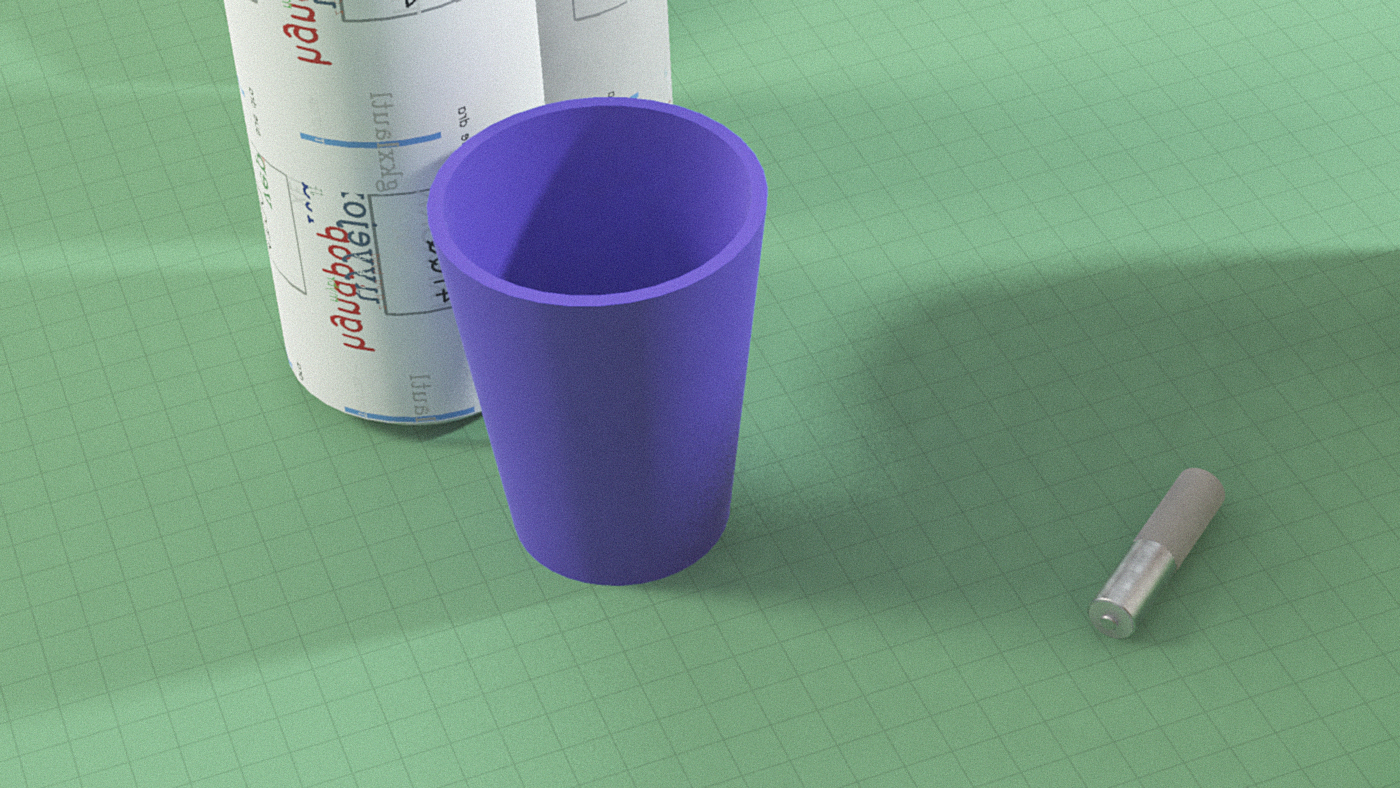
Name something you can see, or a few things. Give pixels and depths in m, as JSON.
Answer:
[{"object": "cup", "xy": [609, 371], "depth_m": 0.536}]

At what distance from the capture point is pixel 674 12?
2.428 ft

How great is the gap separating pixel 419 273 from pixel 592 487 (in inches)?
2.47

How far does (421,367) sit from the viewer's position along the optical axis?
1.985 ft

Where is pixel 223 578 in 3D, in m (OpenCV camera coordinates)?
(-0.099, 0.038, 0.591)

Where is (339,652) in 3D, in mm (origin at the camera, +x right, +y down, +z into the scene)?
(-73, 52, 574)

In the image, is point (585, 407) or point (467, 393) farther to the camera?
point (467, 393)

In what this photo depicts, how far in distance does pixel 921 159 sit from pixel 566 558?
162 millimetres

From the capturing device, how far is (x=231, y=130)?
708 mm

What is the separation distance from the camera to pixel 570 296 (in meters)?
0.524

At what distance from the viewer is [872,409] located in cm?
62.2

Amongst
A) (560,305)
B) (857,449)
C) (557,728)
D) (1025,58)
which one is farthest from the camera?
(1025,58)

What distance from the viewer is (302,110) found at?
564 millimetres

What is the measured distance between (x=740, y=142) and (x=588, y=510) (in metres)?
0.079

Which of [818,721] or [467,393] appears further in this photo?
[467,393]

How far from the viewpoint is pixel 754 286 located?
55.1 cm

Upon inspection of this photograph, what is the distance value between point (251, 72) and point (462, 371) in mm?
81

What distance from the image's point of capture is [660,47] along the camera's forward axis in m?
0.657
